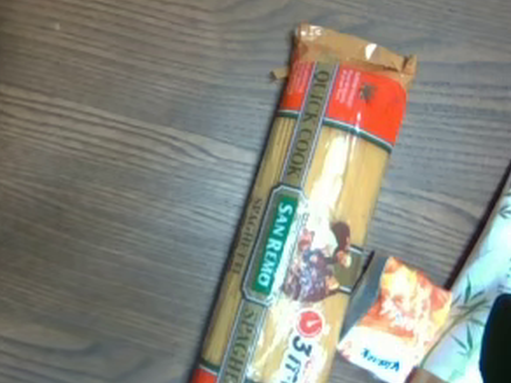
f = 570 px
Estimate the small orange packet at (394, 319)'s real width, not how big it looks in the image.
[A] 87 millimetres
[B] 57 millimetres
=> [B] 57 millimetres
